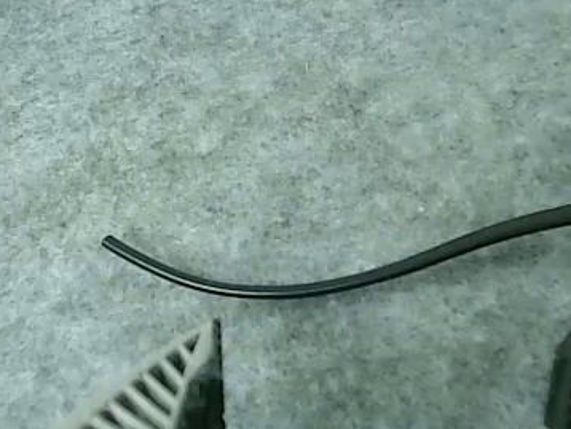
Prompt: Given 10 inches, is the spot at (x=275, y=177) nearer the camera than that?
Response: Yes

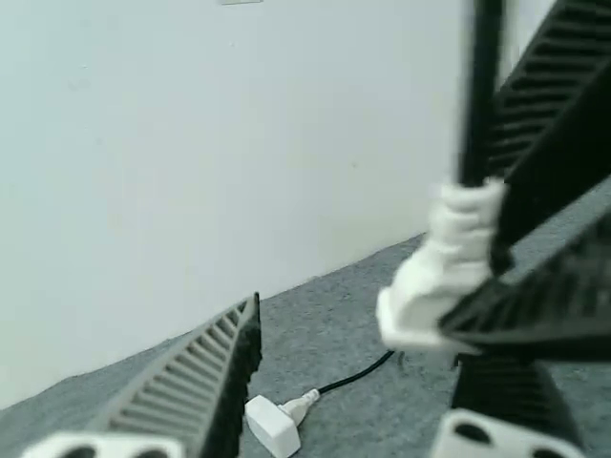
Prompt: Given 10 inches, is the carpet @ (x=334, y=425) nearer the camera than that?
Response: No

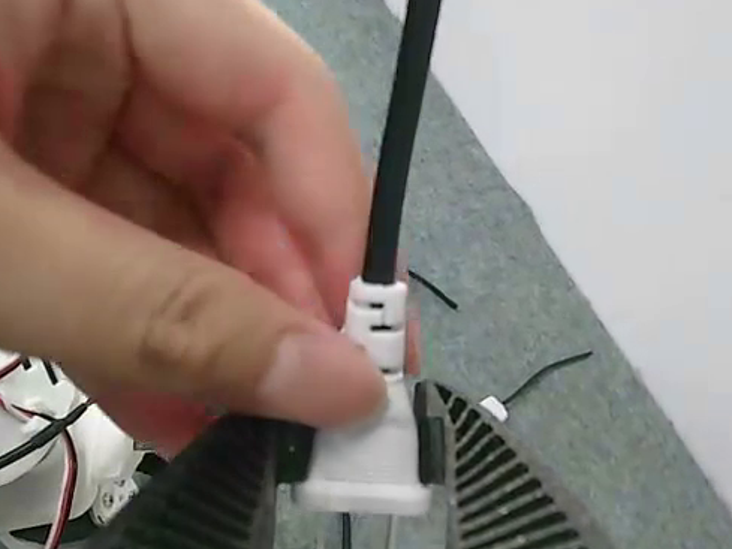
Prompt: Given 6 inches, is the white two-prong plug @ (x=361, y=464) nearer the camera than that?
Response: Yes

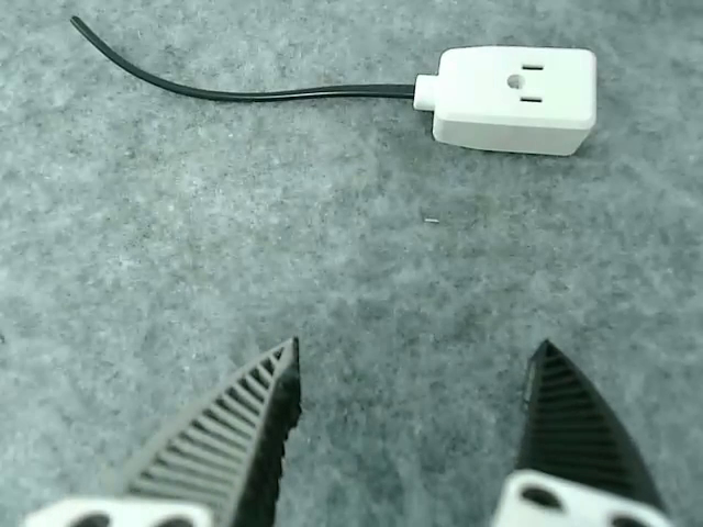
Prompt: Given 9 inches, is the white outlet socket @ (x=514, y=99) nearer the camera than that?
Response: Yes

